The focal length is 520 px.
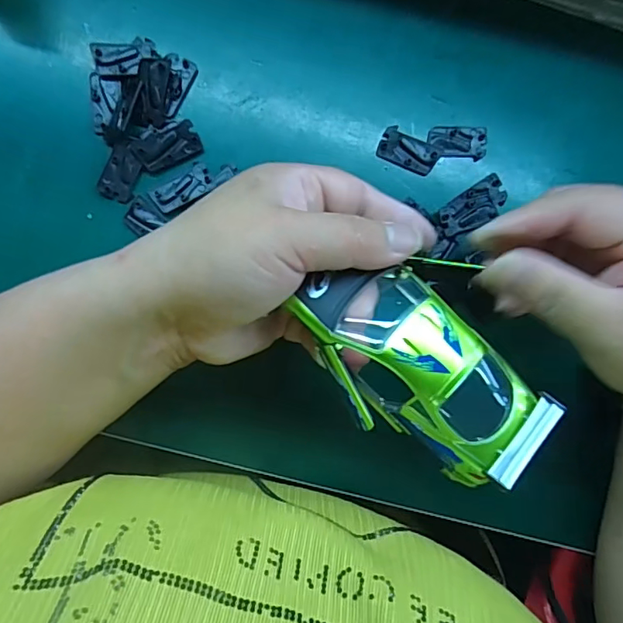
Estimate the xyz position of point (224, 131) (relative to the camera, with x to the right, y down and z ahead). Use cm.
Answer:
(-4.8, -9.9, 28.5)

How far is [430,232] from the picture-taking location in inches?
9.85

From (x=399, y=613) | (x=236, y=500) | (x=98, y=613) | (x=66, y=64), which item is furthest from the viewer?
(x=66, y=64)

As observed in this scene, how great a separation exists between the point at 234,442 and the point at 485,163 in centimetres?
21.5

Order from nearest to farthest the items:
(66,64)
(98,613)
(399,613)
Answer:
1. (98,613)
2. (399,613)
3. (66,64)

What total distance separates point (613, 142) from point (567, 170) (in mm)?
33

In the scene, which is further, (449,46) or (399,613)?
(449,46)

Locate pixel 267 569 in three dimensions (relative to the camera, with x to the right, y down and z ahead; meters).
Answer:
(-0.017, 0.098, 0.196)

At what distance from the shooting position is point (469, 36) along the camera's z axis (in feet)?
0.974

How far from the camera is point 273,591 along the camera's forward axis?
19.1 cm

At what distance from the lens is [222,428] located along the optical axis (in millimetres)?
294

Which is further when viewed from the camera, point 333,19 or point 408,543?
point 333,19

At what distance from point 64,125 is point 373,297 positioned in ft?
0.634

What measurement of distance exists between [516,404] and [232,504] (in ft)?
0.415

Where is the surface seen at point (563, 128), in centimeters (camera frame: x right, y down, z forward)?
(14.8, -10.8, 30.4)

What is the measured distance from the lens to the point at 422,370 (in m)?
0.205

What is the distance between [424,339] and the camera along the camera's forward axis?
0.207m

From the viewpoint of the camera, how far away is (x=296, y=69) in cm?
28.9

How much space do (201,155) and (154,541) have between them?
193mm

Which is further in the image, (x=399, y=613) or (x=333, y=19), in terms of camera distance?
(x=333, y=19)

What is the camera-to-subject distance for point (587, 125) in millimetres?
304

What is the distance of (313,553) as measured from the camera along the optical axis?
207mm

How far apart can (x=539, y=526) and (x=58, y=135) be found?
343mm
